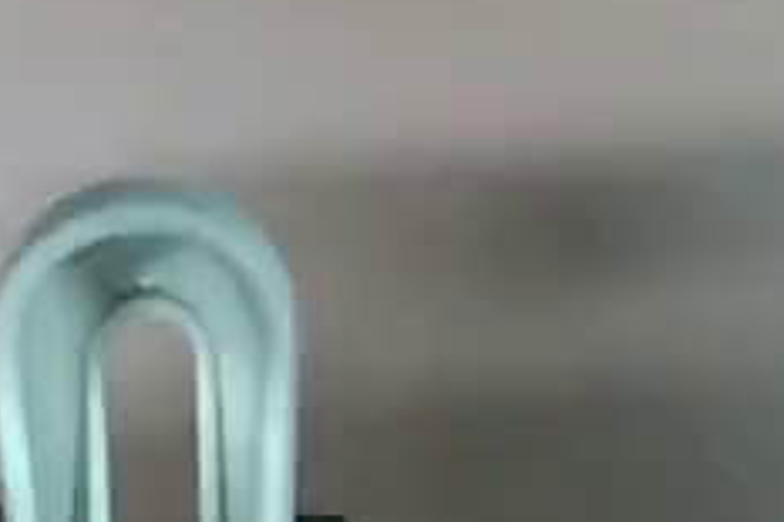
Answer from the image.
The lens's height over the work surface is 30.0 centimeters.
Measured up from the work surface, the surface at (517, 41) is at 0.0 centimeters.
